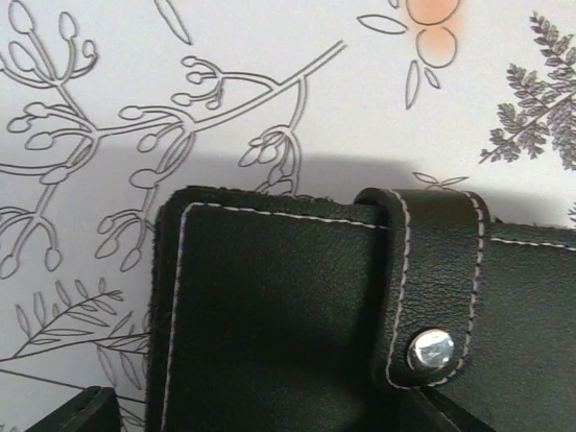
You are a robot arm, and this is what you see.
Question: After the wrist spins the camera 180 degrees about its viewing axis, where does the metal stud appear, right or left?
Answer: left

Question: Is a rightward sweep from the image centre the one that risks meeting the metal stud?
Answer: yes

